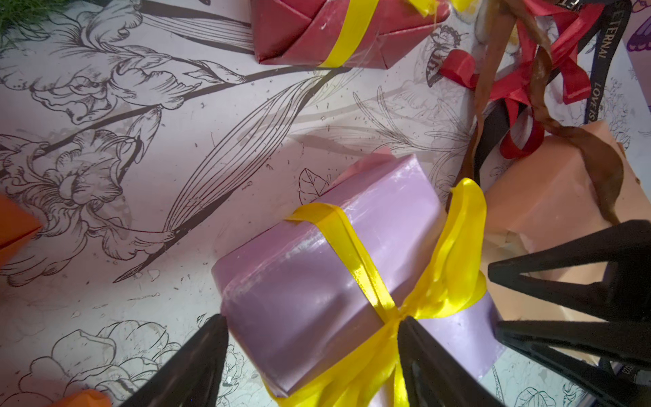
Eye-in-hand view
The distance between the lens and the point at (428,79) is 25 cm.
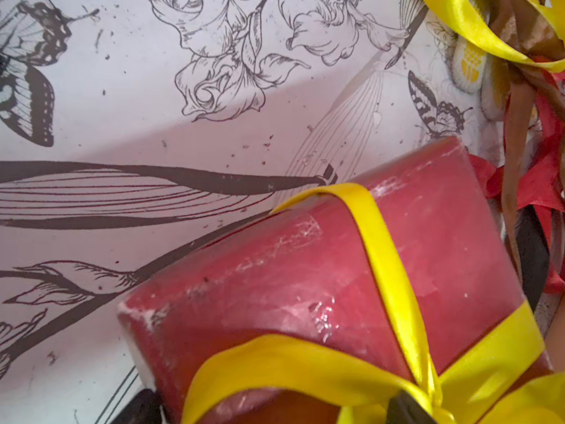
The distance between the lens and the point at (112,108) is 16 cm.
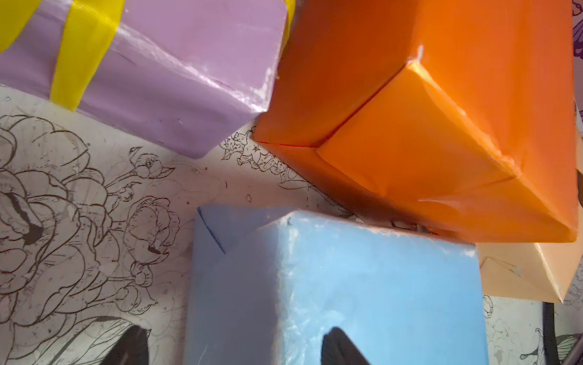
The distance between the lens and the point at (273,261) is 12 cm.
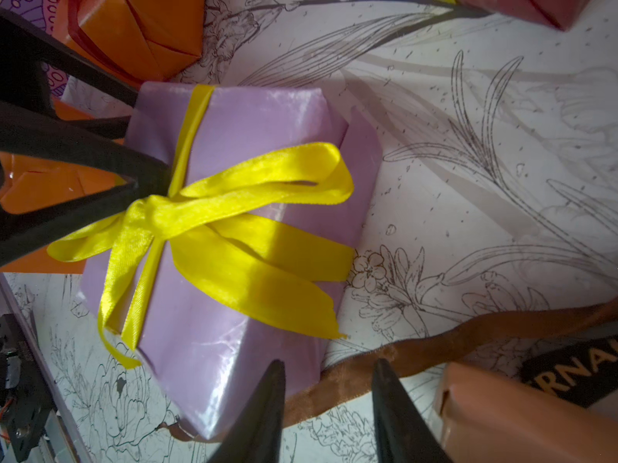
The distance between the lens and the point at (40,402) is 32 cm.
